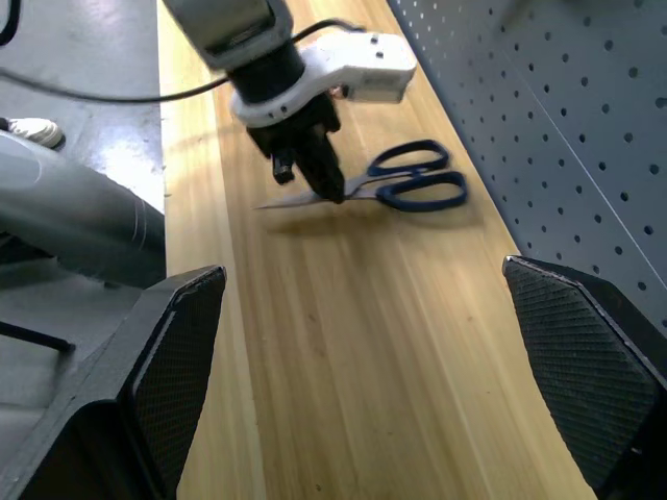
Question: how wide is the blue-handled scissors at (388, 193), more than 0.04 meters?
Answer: yep

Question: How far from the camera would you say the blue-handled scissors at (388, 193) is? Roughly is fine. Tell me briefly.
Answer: Looking through the camera, the blue-handled scissors at (388, 193) is about 36 centimeters away.

